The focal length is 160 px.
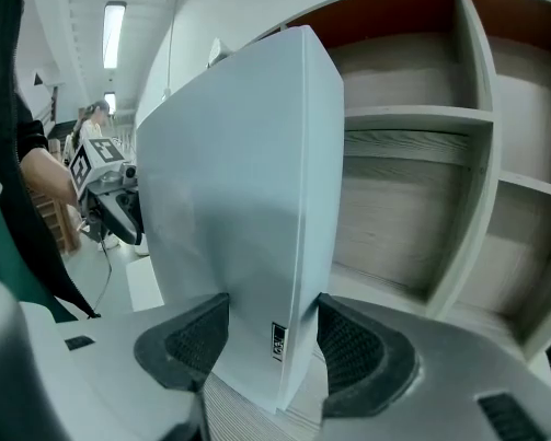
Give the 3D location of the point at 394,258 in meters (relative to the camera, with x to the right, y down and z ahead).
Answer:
(0.275, 0.089, 0.332)

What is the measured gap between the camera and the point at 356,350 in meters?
0.067

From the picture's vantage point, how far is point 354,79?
0.901 feet

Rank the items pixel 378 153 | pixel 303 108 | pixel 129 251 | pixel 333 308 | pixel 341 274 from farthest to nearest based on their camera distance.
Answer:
pixel 129 251 > pixel 341 274 > pixel 378 153 > pixel 333 308 > pixel 303 108

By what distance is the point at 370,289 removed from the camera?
1.089 feet

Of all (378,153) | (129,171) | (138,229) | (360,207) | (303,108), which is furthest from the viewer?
(360,207)

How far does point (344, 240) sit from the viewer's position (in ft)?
1.345

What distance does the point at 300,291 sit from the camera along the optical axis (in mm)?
87

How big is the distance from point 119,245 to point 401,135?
97.17 inches

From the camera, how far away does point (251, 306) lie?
10.3cm

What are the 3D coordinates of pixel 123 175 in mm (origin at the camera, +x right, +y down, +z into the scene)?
(-243, -70, 202)

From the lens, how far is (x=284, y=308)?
0.091m

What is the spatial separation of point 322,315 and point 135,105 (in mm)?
4971

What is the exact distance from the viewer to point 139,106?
2.260m

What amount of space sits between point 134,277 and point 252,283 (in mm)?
478

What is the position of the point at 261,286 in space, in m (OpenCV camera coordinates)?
(-0.009, 0.040, 0.098)

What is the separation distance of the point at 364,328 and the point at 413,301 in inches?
14.12

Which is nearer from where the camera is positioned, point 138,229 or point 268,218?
point 268,218

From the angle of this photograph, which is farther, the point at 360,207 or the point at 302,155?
the point at 360,207

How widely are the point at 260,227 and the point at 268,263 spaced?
0.021 metres

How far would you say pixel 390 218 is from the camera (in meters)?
0.321

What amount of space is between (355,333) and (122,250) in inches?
88.00

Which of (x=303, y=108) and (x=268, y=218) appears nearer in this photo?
(x=303, y=108)
